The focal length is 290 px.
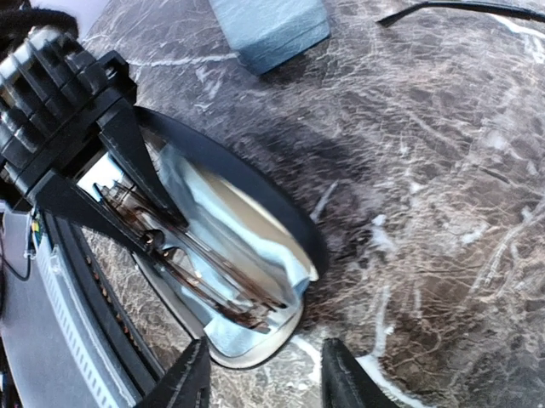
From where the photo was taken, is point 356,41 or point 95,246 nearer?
point 356,41

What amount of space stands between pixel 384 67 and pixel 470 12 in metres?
0.077

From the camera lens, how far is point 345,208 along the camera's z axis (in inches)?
5.83

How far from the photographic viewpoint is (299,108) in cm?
17.3

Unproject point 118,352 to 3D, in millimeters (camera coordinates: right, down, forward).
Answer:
(-131, 133, 217)

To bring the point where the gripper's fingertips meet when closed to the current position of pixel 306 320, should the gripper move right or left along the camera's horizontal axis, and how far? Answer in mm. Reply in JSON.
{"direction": "right", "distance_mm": 22}

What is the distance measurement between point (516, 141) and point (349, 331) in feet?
0.429

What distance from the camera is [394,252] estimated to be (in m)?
0.131

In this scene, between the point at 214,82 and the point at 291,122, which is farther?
the point at 214,82

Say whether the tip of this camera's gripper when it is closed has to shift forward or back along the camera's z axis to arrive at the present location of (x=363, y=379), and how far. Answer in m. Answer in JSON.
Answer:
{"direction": "back", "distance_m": 0.029}

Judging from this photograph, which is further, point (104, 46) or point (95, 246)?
point (104, 46)

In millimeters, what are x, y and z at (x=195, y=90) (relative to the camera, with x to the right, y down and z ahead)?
(-57, -95, 225)

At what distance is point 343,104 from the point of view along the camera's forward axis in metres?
0.159

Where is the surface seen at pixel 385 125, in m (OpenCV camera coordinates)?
(0.065, -0.043, 0.145)

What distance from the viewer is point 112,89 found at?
0.125m

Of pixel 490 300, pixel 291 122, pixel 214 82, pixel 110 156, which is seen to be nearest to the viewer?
pixel 490 300

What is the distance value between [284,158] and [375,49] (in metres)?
0.090

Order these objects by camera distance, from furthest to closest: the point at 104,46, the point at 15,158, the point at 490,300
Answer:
the point at 104,46 > the point at 490,300 > the point at 15,158

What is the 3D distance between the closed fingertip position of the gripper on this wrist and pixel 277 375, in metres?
0.070

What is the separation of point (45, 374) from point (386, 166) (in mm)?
493

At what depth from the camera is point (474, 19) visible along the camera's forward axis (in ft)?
0.405

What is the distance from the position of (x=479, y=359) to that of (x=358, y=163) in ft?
0.394

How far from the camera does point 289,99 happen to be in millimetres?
178

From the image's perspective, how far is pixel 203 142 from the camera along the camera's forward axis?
0.116 m

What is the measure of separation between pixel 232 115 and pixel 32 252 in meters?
0.399

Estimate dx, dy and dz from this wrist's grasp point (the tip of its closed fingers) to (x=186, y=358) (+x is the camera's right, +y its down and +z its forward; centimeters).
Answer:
(-2.4, -0.6, -1.6)

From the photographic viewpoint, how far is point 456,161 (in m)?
0.123
